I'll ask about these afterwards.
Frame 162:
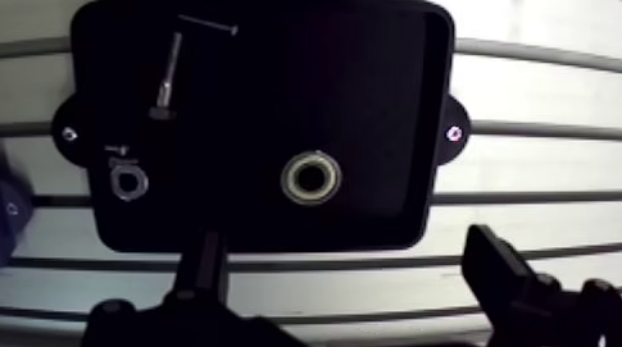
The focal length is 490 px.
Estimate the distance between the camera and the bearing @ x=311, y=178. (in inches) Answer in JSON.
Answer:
{"result_in": 11.2}
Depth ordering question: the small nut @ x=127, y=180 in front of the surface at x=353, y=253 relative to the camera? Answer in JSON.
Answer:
{"result": true}
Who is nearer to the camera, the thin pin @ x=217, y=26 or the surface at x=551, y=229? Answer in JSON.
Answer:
{"result": "thin pin @ x=217, y=26"}
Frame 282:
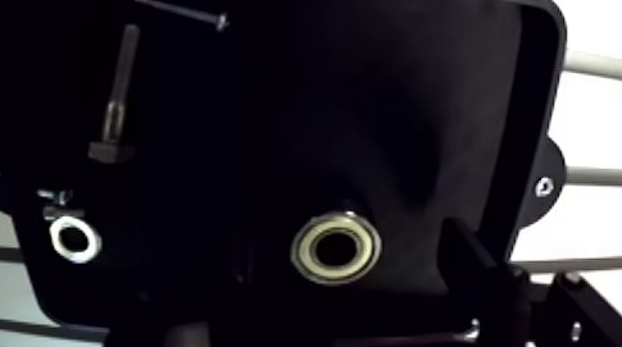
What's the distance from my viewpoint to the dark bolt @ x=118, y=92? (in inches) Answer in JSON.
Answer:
{"result_in": 5.9}
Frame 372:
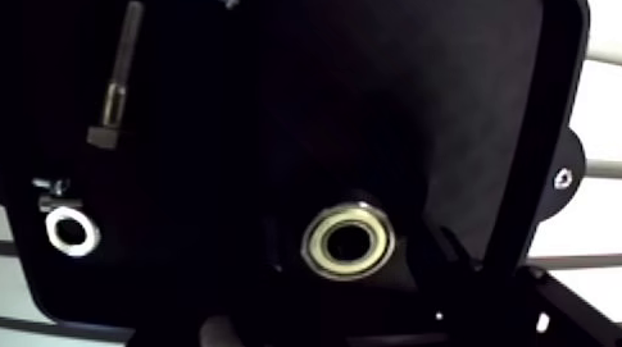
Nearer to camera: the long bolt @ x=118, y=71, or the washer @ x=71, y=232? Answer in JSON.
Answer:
{"result": "long bolt"}
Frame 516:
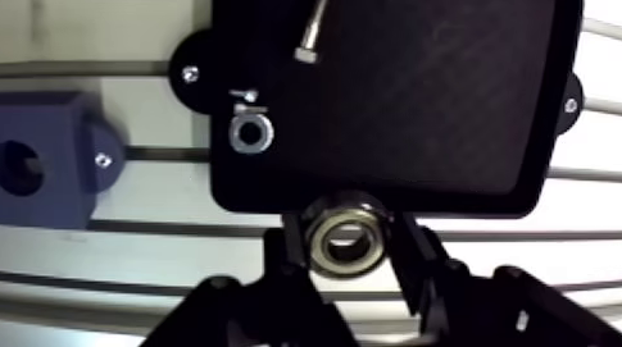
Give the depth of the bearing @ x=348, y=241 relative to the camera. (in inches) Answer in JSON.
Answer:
{"result_in": 7.3}
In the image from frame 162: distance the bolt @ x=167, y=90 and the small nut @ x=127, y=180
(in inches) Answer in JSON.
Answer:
{"result_in": 2.5}
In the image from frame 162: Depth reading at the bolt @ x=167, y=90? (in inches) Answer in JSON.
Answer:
{"result_in": 9.6}
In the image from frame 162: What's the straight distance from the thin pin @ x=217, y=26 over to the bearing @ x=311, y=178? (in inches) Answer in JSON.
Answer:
{"result_in": 4.0}
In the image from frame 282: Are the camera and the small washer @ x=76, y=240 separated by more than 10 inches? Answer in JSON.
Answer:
{"result": false}
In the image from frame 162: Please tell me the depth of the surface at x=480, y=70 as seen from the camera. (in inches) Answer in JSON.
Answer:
{"result_in": 10.9}
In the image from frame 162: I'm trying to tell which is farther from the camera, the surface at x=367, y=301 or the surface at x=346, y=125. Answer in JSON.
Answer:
{"result": "surface at x=367, y=301"}
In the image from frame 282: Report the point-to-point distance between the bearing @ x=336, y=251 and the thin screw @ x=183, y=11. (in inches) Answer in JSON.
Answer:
{"result_in": 4.1}
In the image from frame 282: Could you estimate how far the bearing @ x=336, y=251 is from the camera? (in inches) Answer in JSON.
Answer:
{"result_in": 7.5}
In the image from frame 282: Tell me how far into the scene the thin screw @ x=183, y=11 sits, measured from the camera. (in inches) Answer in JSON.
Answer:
{"result_in": 5.7}
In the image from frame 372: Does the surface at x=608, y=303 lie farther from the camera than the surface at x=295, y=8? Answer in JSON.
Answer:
{"result": true}
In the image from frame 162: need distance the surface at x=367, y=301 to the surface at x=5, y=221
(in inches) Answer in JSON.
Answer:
{"result_in": 10.0}
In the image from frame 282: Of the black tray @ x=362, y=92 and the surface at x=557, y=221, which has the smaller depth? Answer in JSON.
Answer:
{"result": "black tray @ x=362, y=92"}
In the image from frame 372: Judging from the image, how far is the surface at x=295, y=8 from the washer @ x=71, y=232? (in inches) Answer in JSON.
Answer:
{"result_in": 4.7}
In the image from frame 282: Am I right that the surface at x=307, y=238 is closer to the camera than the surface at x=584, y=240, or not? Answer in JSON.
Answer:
{"result": true}
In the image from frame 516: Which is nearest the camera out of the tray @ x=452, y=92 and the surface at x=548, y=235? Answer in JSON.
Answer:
{"result": "tray @ x=452, y=92"}
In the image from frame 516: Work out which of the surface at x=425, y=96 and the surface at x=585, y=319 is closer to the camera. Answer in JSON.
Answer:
{"result": "surface at x=585, y=319"}
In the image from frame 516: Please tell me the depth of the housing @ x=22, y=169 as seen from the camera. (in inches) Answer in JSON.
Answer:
{"result_in": 9.8}
